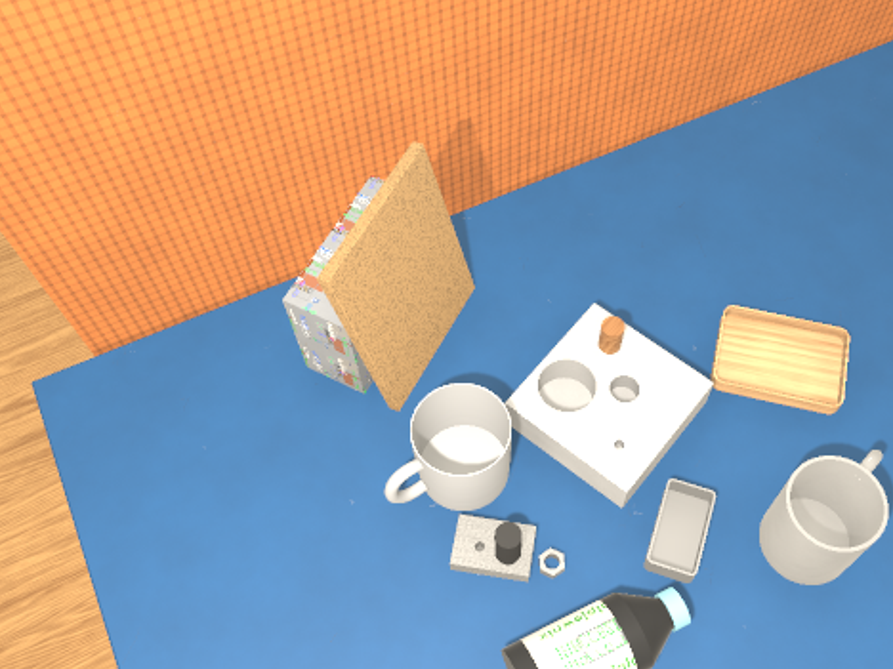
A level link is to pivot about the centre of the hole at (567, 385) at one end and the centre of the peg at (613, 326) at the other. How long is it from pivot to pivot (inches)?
2.1

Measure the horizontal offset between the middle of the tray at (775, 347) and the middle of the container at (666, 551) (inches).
7.4

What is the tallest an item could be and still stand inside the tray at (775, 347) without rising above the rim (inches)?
0.5

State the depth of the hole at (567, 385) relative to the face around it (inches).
1.4

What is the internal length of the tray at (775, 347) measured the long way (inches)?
4.2

